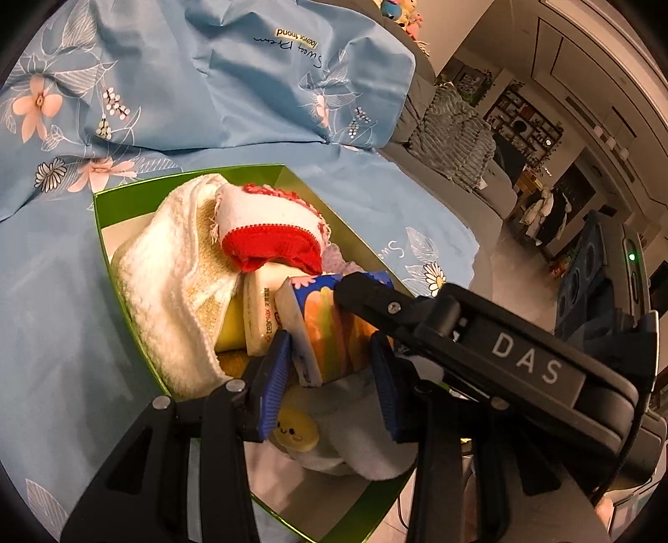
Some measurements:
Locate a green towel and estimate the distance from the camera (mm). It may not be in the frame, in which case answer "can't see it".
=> can't see it
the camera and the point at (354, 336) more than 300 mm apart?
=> No
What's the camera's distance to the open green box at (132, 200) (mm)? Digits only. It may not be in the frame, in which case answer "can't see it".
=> 151
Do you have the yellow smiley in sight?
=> Yes
